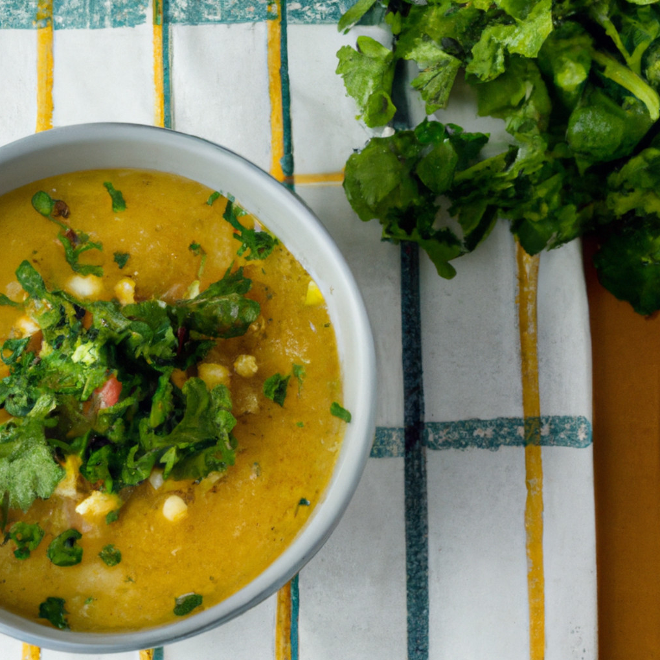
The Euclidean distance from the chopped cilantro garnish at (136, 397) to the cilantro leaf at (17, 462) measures 39 millimeters.
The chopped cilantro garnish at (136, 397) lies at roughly 334 millimeters from the camera.
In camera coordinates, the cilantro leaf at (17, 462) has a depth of 327 millimeters.
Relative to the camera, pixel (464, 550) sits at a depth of 387 millimeters.
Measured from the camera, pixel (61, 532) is 338 millimeters away.
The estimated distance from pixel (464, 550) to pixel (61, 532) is 139 millimeters.
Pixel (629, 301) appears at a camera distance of 388 millimeters.
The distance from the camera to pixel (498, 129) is 386 millimeters.
